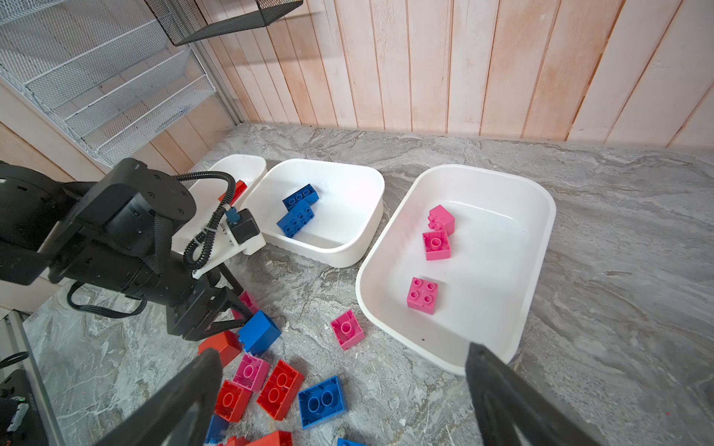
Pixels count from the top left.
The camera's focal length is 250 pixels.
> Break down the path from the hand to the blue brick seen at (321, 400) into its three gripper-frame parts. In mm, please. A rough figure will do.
17 mm to the left, 198 mm down and 95 mm forward
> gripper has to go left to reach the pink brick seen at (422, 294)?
no
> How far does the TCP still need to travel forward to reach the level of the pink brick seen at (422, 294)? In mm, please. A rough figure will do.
172 mm
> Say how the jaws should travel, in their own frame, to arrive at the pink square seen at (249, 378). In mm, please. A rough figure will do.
107 mm to the left, 214 mm down and 129 mm forward
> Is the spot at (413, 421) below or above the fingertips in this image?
below
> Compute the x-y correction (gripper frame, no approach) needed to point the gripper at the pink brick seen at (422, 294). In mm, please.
106 mm to the right and 131 mm down
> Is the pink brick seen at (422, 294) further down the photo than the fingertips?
no
